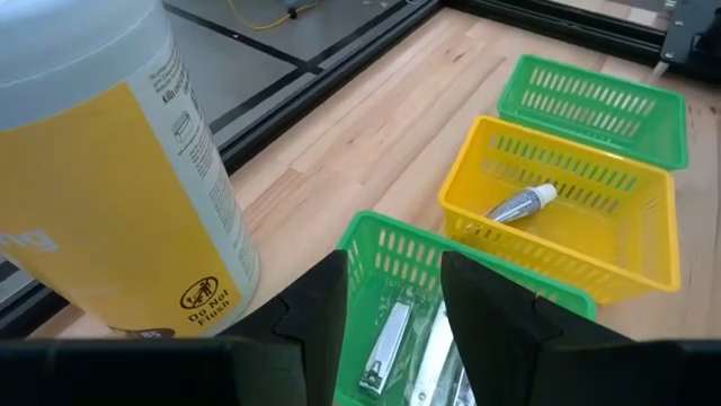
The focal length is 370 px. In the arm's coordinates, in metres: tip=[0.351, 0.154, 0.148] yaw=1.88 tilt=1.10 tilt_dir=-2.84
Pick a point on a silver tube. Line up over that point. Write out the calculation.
Silver tube: pixel (521, 203)
Where the gripper would land: below the picture
Error right in the picture ≈ 0.119 m
Error up in the picture ≈ 0.142 m
Picture right, in the arm's axes = (cos(yaw), sin(yaw)) = (cos(1.88), sin(1.88)) = (-0.304, 0.953)
Picture up, in the arm's axes = (-sin(yaw), cos(yaw)) = (-0.953, -0.304)
Move = error right × picture right + error up × picture up = 0.119 × (-0.304, 0.953) + 0.142 × (-0.953, -0.304) = (-0.172, 0.070) m
Goal = tip + move = (0.351, 0.154) + (-0.172, 0.070) = (0.179, 0.224) m
Length of the move = √((-0.172)² + 0.070²) = 0.186 m
Lined up already (within 0.02 m)? 0.186 ≥ 0.02, so no
